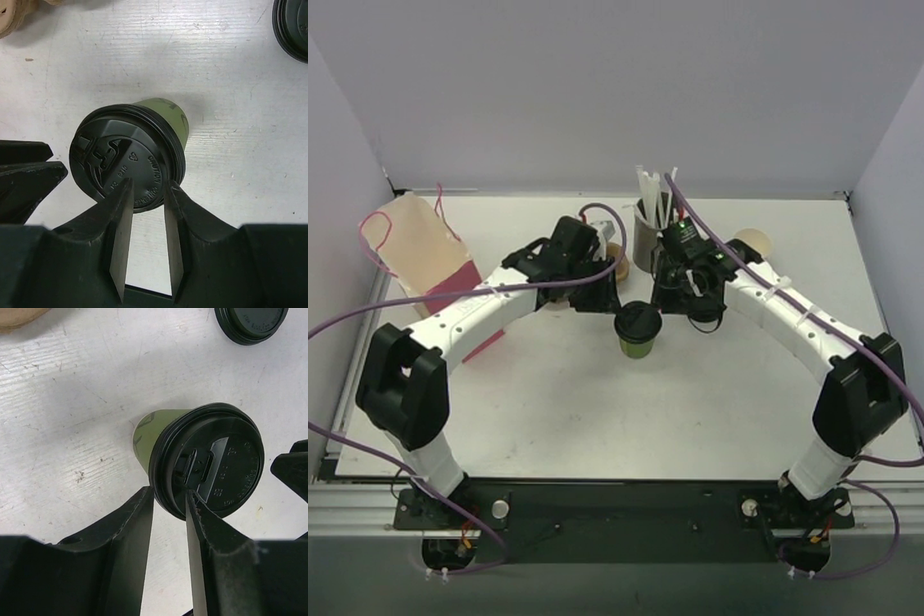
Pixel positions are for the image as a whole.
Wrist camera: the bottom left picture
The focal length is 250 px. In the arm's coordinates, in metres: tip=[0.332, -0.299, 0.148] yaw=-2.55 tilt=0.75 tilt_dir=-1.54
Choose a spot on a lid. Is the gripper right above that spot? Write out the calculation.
Lid: at (220, 462)
Going straight down, the gripper lands at: (159, 486)
Gap right in the picture ≈ 0.043 m
Gap up in the picture ≈ 0.012 m
Picture right, in the arm's axes = (cos(yaw), sin(yaw)) = (cos(-2.55), sin(-2.55)) = (-0.830, -0.558)
Picture up, in the arm's axes = (-sin(yaw), cos(yaw)) = (0.558, -0.830)
Move = gap right × picture right + gap up × picture up = 0.043 × (-0.830, -0.558) + 0.012 × (0.558, -0.830) = (-0.029, -0.034) m
Target = tip + move = (0.332, -0.299) + (-0.029, -0.034) = (0.303, -0.333) m
Distance to move = √((-0.029)² + (-0.034)²) = 0.045 m
Lined up (within 0.02 m)? 0.045 ≥ 0.02, so no
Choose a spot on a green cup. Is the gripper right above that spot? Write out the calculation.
Green cup: at (146, 434)
Going straight down, the gripper lands at: (159, 486)
Gap right in the picture ≈ 0.015 m (as if seen from straight overhead; perspective puts the point's pixel left of the landing spot)
Gap up in the picture ≈ 0.024 m
Picture right, in the arm's axes = (cos(yaw), sin(yaw)) = (cos(-2.55), sin(-2.55)) = (-0.830, -0.558)
Picture up, in the arm's axes = (-sin(yaw), cos(yaw)) = (0.558, -0.830)
Move = gap right × picture right + gap up × picture up = 0.015 × (-0.830, -0.558) + 0.024 × (0.558, -0.830) = (0.001, -0.028) m
Target = tip + move = (0.332, -0.299) + (0.001, -0.028) = (0.333, -0.327) m
Distance to move = √(0.001² + (-0.028)²) = 0.028 m
Lined up (within 0.02 m)? 0.028 ≥ 0.02, so no
